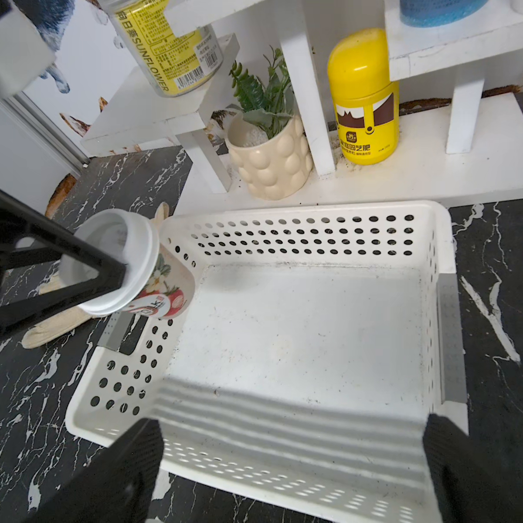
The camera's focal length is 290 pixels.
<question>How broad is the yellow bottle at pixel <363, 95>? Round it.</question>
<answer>about 7 cm</answer>
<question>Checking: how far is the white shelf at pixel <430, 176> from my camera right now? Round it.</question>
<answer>about 34 cm</answer>
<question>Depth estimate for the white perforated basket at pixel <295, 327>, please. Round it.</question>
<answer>about 31 cm</answer>
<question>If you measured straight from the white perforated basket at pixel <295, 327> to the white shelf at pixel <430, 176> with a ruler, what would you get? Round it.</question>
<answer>about 22 cm</answer>
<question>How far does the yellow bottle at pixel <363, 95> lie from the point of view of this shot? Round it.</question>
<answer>about 30 cm</answer>
